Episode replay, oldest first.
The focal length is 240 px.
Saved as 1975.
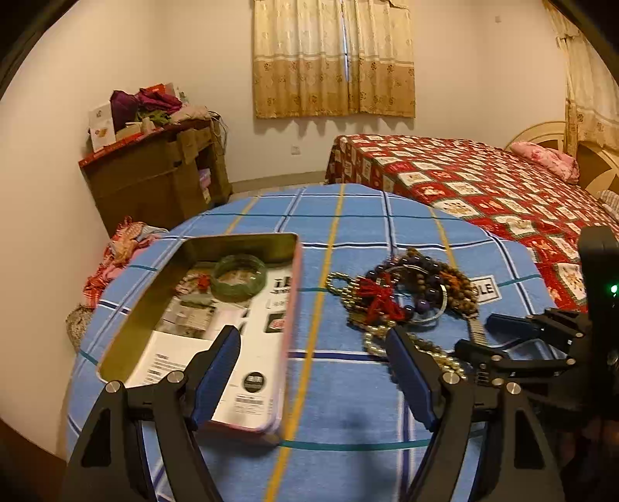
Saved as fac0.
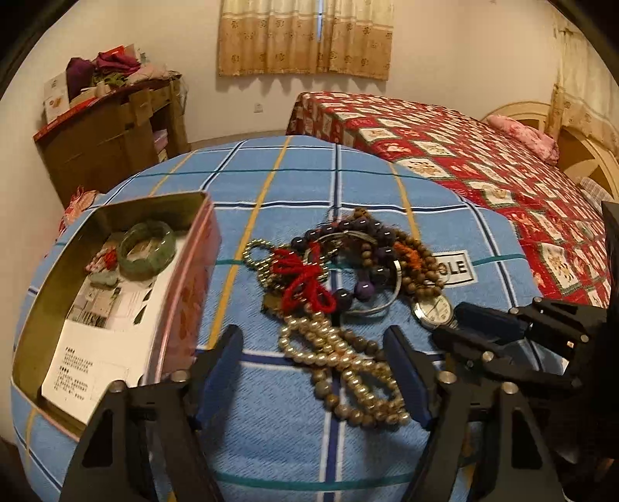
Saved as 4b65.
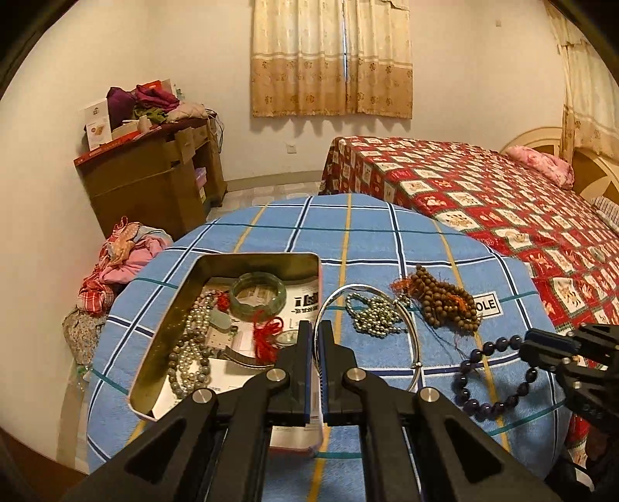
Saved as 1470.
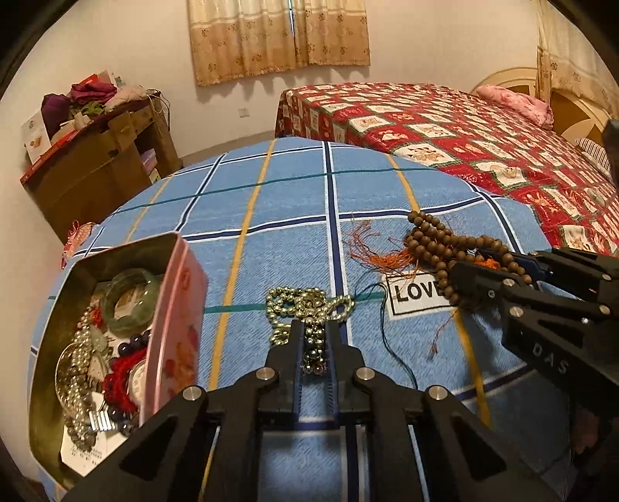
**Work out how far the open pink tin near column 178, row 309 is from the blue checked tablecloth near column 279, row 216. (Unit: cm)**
12 cm

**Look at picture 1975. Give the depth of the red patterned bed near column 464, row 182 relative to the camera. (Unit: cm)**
51 cm

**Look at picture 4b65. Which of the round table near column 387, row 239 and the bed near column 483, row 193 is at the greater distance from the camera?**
the bed

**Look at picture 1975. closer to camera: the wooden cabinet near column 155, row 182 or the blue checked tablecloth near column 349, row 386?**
the blue checked tablecloth

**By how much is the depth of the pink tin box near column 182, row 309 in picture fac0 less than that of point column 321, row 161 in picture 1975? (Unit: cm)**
201 cm

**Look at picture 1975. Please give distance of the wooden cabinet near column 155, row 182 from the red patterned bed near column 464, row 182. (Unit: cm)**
125 cm

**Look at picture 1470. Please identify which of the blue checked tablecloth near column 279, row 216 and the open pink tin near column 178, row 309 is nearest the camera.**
the open pink tin

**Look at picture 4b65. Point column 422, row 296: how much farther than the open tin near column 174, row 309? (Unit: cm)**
4 cm

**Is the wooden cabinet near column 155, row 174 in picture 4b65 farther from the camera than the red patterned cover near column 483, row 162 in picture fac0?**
yes

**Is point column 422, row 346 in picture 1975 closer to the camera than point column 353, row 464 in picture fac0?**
no

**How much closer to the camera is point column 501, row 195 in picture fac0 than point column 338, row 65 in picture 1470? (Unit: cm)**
125 cm

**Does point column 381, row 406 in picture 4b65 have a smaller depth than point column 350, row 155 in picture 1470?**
yes

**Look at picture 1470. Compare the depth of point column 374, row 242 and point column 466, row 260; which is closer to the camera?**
point column 466, row 260

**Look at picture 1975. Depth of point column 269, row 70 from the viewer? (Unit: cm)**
147 cm

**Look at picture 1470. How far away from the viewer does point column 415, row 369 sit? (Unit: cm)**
12 cm

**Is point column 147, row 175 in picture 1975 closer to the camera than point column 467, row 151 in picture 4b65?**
yes

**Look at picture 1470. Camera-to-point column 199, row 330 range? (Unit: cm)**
15 cm

